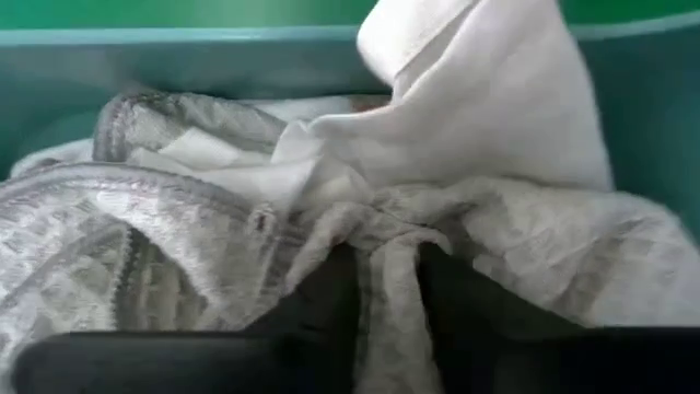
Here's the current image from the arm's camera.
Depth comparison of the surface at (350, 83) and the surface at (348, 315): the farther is the surface at (350, 83).
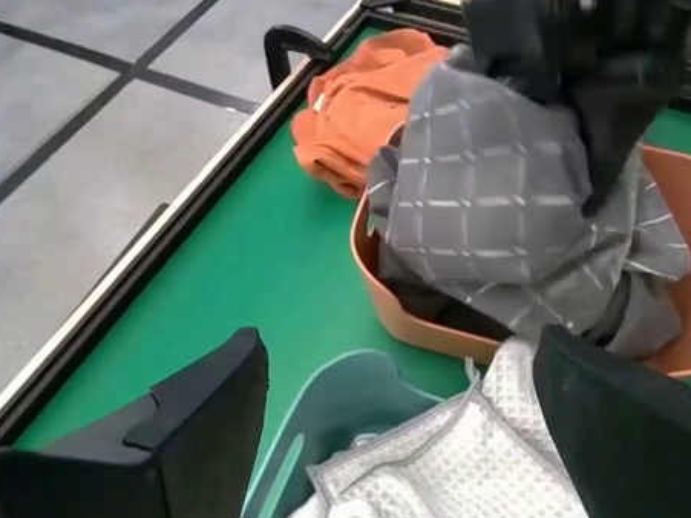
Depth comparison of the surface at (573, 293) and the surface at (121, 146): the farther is the surface at (121, 146).
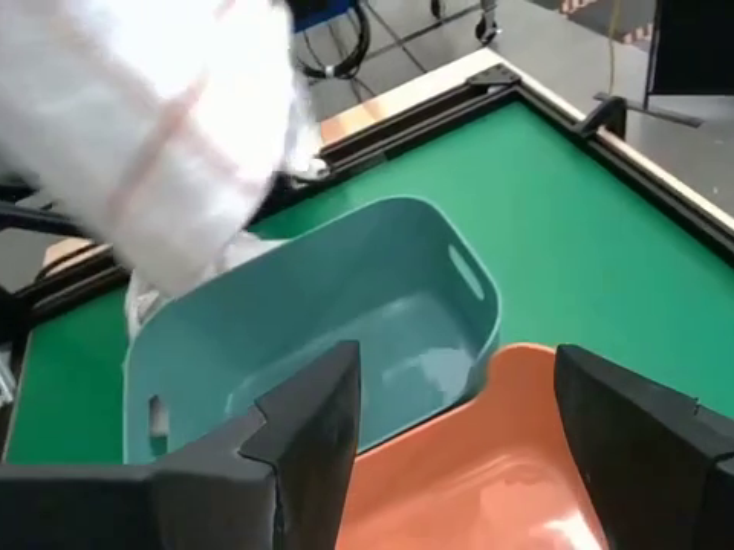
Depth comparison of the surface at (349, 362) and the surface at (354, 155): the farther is the surface at (354, 155).
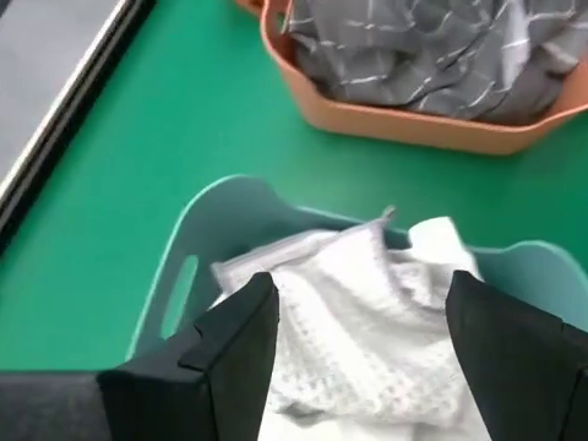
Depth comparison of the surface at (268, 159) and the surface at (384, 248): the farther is the surface at (268, 159).
